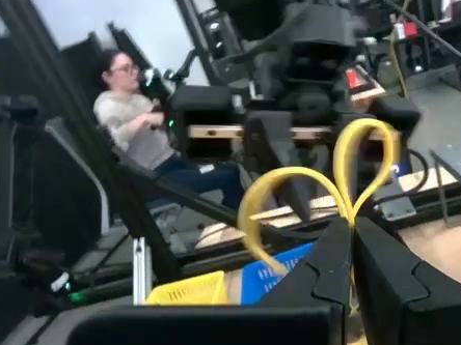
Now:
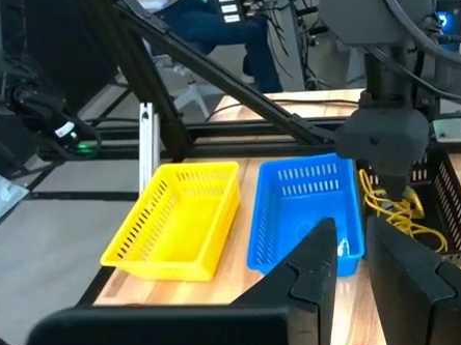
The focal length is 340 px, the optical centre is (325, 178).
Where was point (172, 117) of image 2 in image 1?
[163, 247]
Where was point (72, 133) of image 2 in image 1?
[66, 284]
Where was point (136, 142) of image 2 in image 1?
[129, 278]
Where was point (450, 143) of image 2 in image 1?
[398, 220]
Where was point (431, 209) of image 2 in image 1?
hidden
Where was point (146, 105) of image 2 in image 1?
[139, 240]
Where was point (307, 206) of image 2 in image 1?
hidden
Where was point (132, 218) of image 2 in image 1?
hidden
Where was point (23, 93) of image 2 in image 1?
[26, 254]
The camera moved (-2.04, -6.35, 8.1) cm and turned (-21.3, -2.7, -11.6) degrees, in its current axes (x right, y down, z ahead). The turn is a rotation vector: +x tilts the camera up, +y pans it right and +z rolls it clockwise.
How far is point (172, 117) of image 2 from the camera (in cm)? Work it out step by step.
In image 1: (163, 247)
Lens distortion: small
Without the rotation = (163, 247) rotated by (21.3, 2.7, 11.6) degrees = (183, 88)
Parallax in y = 88 − 117 = -29 px
Pixels from centre = 88 − 178 = -90 px
Depth = (focal length × move down − pixels from centre × move ahead) ÷ parallax = (340 × (-6.35) − (-90) × 8.1) ÷ (-29) = (-2159 − (-729)) ÷ (-29) = -1430 ÷ (-29) = 49.3 cm
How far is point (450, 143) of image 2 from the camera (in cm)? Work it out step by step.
In image 1: (398, 220)
Lens distortion: small
Without the rotation = (398, 220) rotated by (21.3, 2.7, 11.6) degrees = (419, 108)
Parallax in y = 108 − 143 = -35 px
Pixels from centre = 108 − 178 = -70 px
Depth = (focal length × move down − pixels from centre × move ahead) ÷ parallax = (340 × (-6.35) − (-70) × 8.1) ÷ (-35) = (-2159 − (-567)) ÷ (-35) = -1592 ÷ (-35) = 45.5 cm
